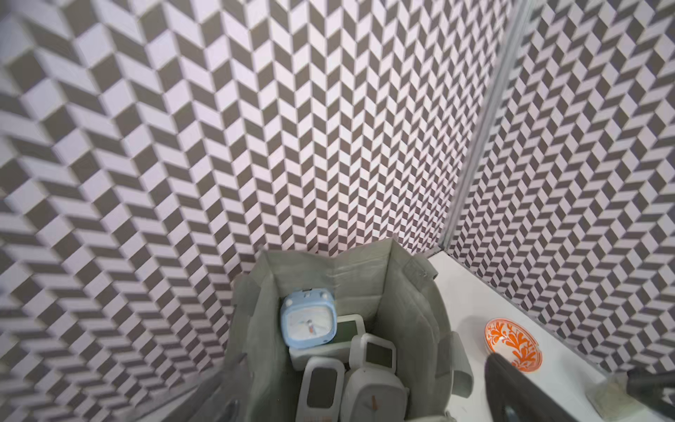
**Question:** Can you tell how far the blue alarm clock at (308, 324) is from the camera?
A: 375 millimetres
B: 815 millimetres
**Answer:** A

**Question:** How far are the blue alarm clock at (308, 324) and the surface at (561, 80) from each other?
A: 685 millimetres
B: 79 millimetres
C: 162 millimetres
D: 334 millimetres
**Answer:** A

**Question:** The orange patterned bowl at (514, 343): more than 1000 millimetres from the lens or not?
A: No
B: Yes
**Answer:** A

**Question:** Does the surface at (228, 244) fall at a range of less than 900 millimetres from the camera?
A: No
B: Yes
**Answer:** B

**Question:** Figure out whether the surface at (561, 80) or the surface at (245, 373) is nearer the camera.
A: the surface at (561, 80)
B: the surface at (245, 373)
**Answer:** B

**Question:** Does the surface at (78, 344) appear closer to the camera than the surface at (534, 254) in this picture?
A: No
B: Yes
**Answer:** B

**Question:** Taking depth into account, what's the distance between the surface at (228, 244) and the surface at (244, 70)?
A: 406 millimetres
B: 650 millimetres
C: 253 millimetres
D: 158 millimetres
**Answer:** C

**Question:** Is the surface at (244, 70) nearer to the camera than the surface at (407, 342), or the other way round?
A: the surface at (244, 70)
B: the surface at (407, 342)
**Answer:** A

